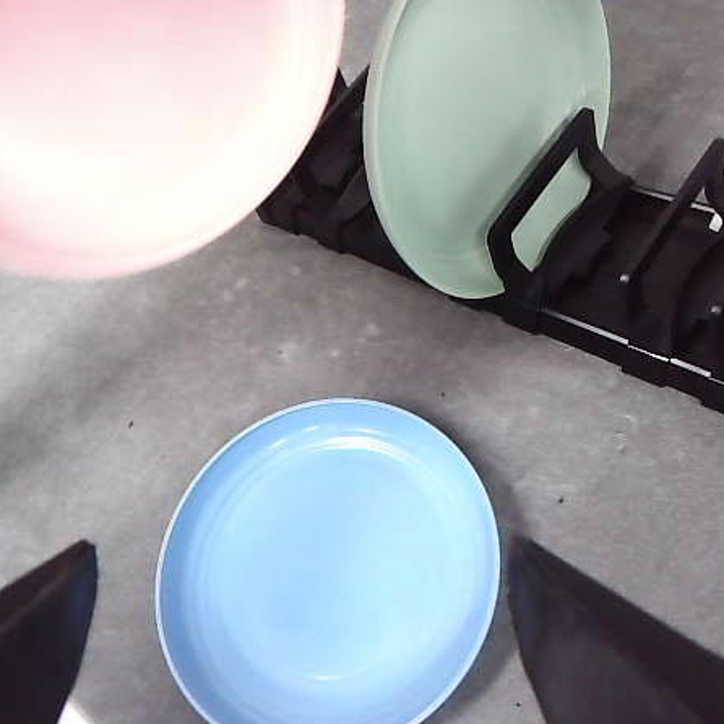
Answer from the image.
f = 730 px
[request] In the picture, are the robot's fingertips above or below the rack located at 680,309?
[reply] below
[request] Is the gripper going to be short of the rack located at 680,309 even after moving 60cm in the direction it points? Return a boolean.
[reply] false
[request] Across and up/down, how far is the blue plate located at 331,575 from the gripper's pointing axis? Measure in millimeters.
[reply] right: 16mm and down: 175mm
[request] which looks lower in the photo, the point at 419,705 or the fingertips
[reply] the point at 419,705
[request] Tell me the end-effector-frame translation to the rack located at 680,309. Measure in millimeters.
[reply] right: 208mm, down: 34mm and forward: 288mm
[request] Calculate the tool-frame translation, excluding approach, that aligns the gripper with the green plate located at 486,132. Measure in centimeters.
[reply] right: 11cm and up: 6cm
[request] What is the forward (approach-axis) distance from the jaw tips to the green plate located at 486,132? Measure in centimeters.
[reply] roughly 36cm
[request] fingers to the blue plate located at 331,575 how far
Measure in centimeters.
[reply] roughly 30cm
